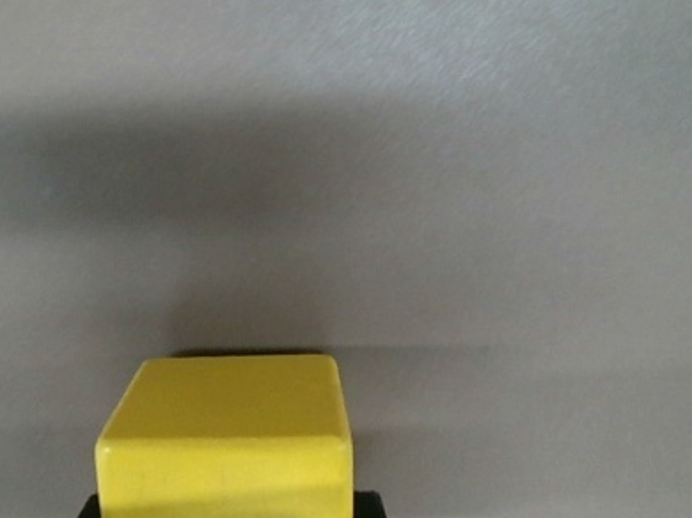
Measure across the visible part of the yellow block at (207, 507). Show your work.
Real span ≈ 5.0 cm
Endpoints: (102, 510), (352, 505)
Span in the image = sqrt((352 - 102)^2 + (510 - 505)^2) = 250 px
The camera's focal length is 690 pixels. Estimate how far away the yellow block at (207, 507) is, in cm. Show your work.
Depth = focal length * real span / span in the image = 690 * 5.0 / 250 = 13.8 cm
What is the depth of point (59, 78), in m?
0.165
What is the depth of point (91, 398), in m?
0.187
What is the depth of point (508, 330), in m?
0.178
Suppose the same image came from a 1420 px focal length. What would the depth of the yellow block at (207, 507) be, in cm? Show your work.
Depth = focal length * real span / span in the image = 1420 * 5.0 / 250 = 28.4 cm
